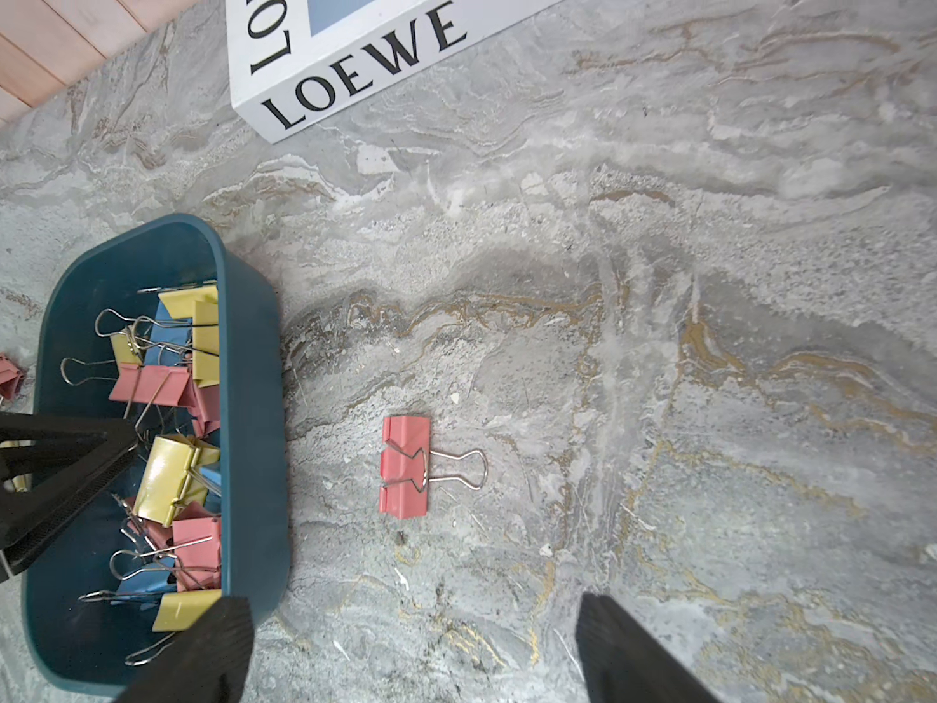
If the end effector should aim straight at the book at [317, 53], what in-plane move is needed in inches? Return JSON. Use signs: + is right and down.
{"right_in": -2.6, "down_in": -5.4}
How far are you from the yellow clip at [182, 606]? Measure from the fingertips. Answer in inches. Return JSON.
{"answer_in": 9.2}
In the direction the gripper is pointing, how far off is the book at [317, 53] in inches? Return JSON.
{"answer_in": 10.3}
